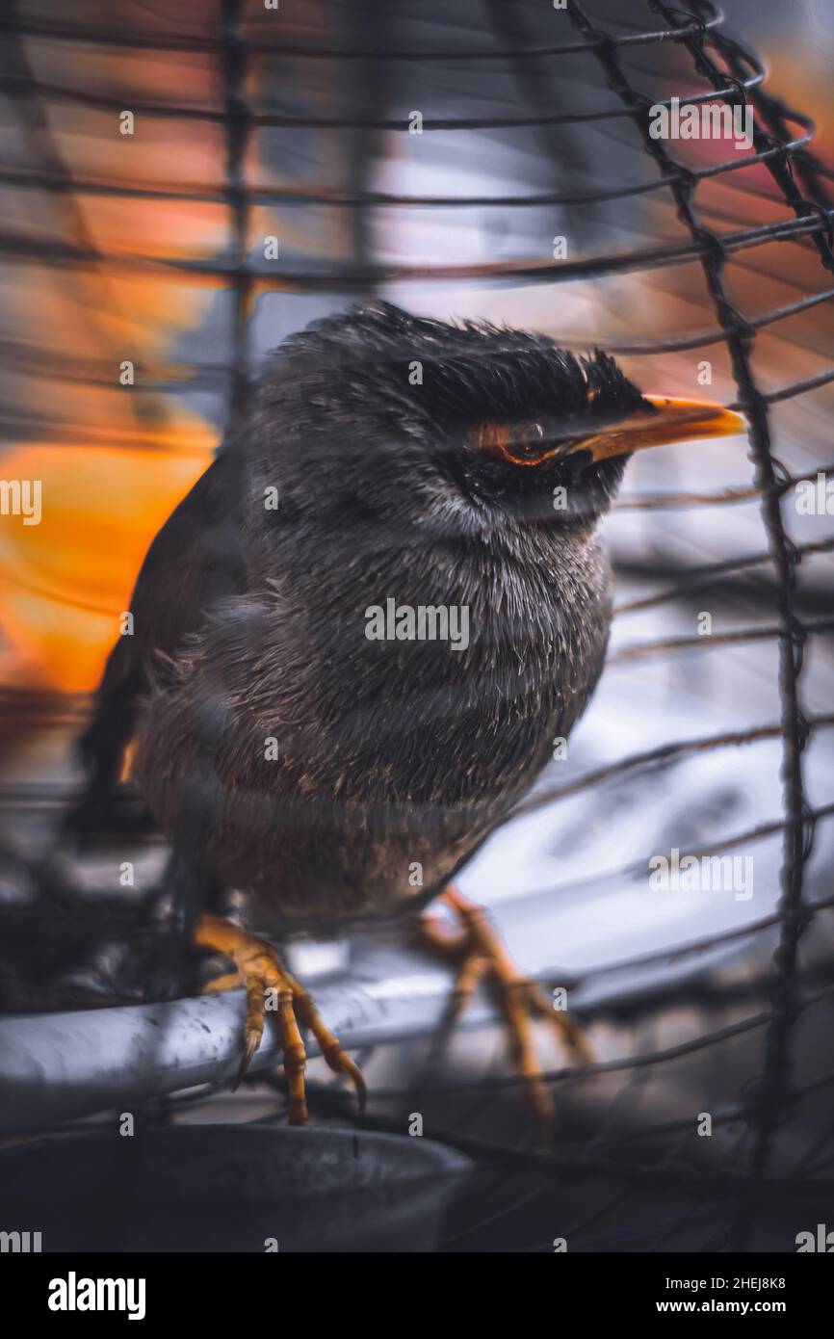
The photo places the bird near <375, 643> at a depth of 326mm.
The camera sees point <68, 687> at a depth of 329mm.
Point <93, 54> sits 319mm from the camera.
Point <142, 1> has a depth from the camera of 320mm.
